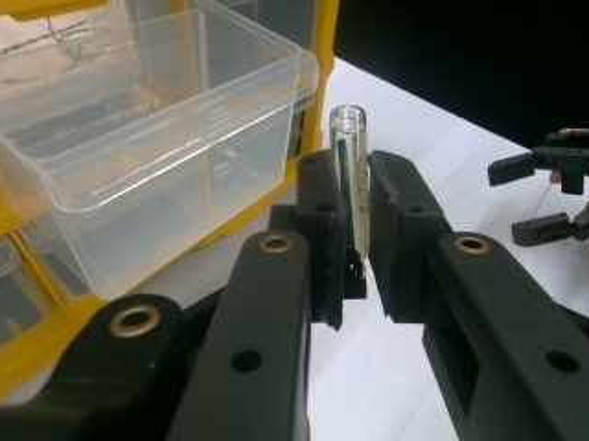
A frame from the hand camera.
depth excess of the surface at x=343, y=92 over the surface at x=501, y=258	48.4 centimetres
measured depth of the surface at x=159, y=305	6.8 centimetres
the surface at x=470, y=186 vs the surface at x=157, y=364 nearer	The surface at x=157, y=364
the surface at x=34, y=362 to the surface at x=249, y=250 straight line	24.9 centimetres
which farther the surface at x=249, y=250 vs the surface at x=34, y=362	The surface at x=34, y=362
distance between the surface at x=501, y=258 and the surface at x=159, y=305	6.2 centimetres
